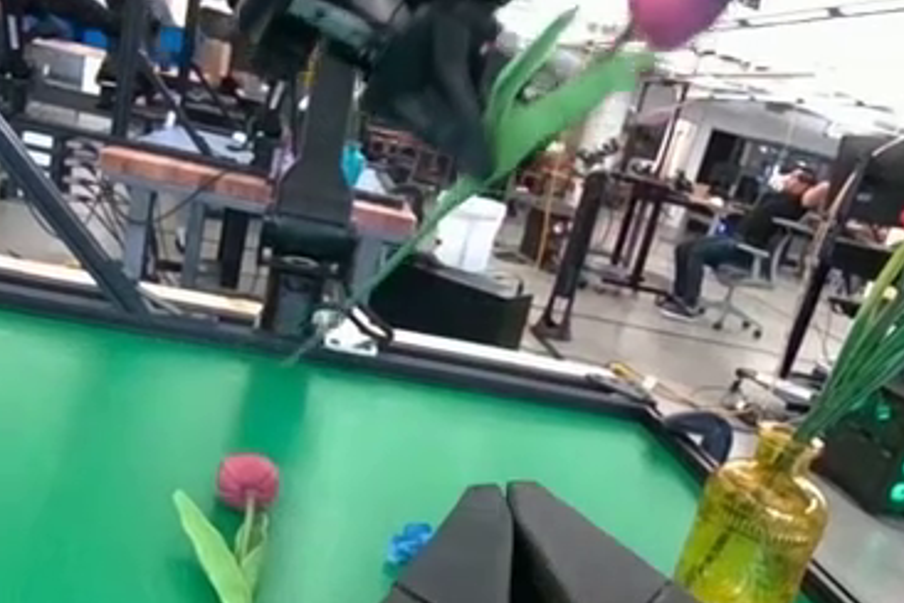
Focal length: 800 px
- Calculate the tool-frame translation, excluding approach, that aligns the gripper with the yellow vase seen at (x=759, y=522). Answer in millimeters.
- 174 mm right, 162 mm down.
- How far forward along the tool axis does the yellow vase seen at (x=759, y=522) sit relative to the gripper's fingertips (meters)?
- Roughly 0.280 m.
